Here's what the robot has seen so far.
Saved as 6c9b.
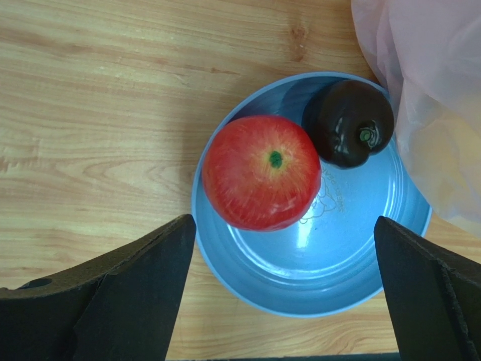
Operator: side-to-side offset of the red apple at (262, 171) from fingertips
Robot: left: 1.3 cm
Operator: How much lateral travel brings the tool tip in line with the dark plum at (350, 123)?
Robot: right: 4.2 cm
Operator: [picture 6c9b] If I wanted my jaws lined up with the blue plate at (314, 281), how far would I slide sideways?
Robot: right: 2.6 cm
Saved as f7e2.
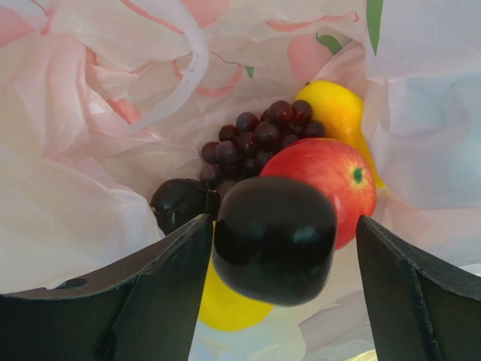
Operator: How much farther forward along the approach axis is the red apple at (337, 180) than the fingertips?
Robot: 5.3 cm
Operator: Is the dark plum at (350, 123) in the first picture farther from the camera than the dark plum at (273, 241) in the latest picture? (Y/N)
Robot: Y
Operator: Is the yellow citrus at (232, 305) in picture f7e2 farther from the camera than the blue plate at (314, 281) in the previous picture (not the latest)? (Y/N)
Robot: N
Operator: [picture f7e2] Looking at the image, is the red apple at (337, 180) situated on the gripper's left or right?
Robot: right
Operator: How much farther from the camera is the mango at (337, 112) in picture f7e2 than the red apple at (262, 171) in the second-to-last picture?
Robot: 9.3 cm
